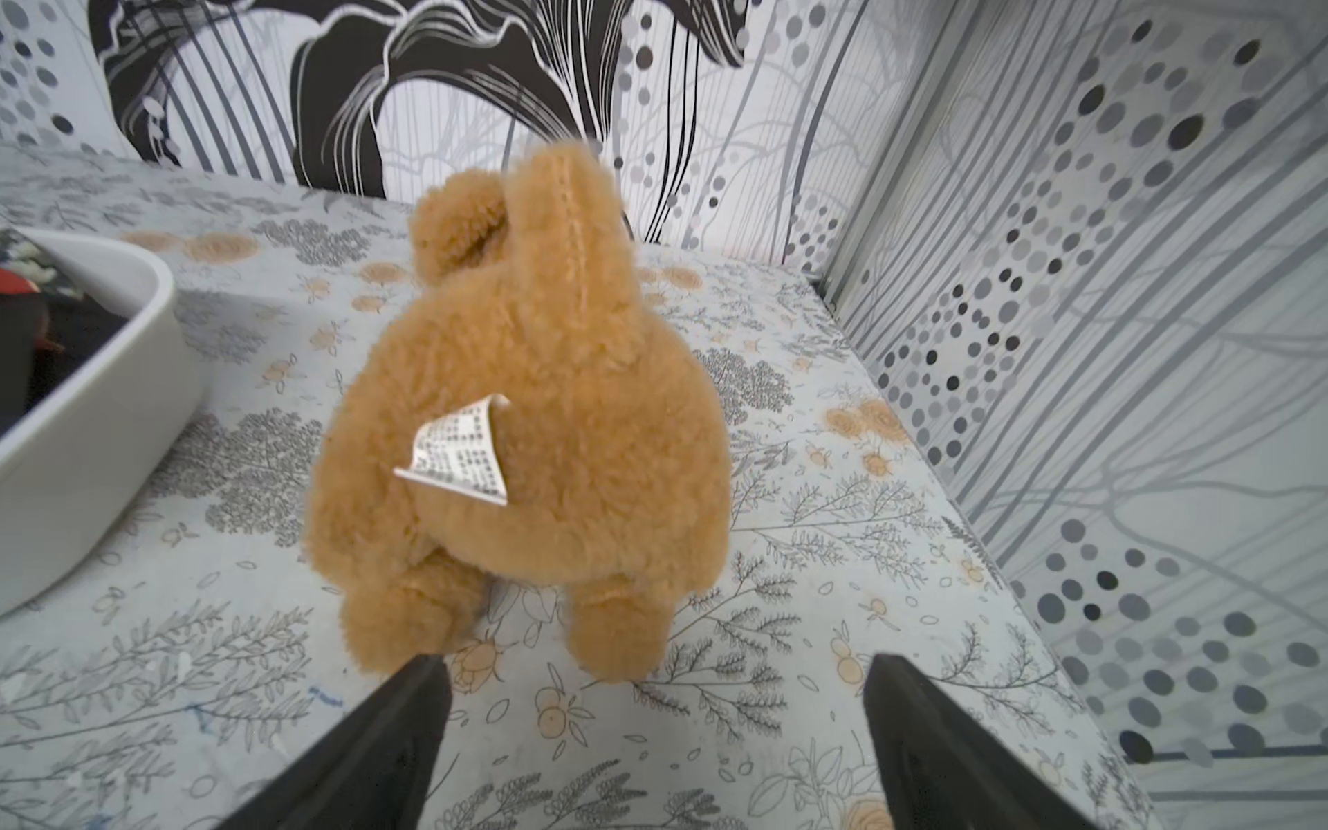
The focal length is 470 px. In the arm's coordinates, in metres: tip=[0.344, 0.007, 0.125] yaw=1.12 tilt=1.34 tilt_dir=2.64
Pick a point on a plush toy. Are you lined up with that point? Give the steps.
Plush toy: at (531, 431)
Where the gripper would land if lowered straight down: (596, 818)
Gap right in the image ≈ -0.037 m
Gap up in the image ≈ 0.047 m
Image right, in the arm's axes = (cos(yaw), sin(yaw)) = (cos(1.12), sin(1.12)) = (0.436, 0.900)
Image up, in the arm's axes = (-sin(yaw), cos(yaw)) = (-0.900, 0.436)
Move = gap right × image right + gap up × image up = -0.037 × (0.436, 0.900) + 0.047 × (-0.900, 0.436) = (-0.058, -0.013) m
Goal = tip + move = (0.344, 0.007) + (-0.058, -0.013) = (0.286, -0.006) m
Distance to move = √((-0.058)² + (-0.013)²) = 0.059 m
Lined up (within 0.02 m)? 0.059 ≥ 0.02, so no
